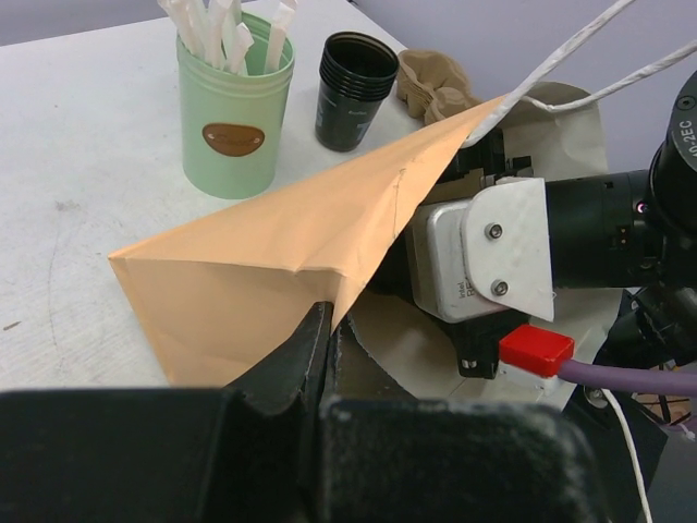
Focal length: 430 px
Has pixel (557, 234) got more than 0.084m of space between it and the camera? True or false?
True.

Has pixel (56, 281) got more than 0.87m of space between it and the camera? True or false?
False.

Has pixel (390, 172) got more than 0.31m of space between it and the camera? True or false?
False.

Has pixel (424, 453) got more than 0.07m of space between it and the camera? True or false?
False.

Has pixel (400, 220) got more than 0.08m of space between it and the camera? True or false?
True.

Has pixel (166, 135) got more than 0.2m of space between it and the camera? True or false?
True.

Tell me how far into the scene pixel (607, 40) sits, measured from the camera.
0.60m.

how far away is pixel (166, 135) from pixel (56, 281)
0.22m.

